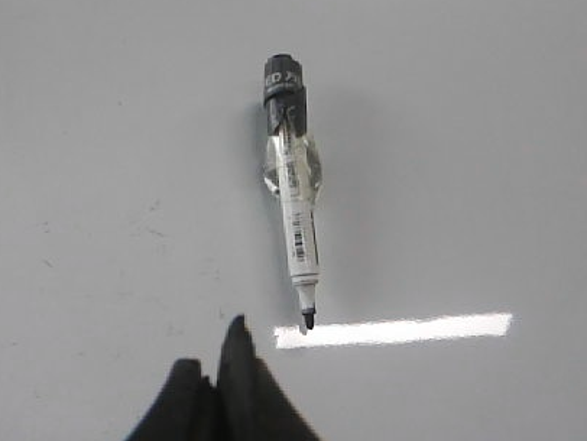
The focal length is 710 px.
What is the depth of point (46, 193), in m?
0.373
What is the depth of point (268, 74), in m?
0.341
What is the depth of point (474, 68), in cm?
38.2
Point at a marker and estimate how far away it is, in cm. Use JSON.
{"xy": [294, 164], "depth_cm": 34.3}
